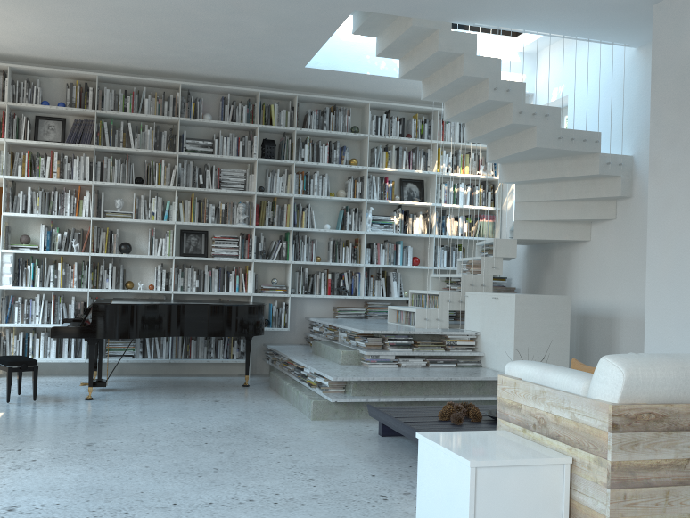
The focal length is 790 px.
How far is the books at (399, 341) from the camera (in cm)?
704.9
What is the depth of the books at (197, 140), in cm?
862.2
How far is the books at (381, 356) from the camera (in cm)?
688.9
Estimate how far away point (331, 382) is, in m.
6.357
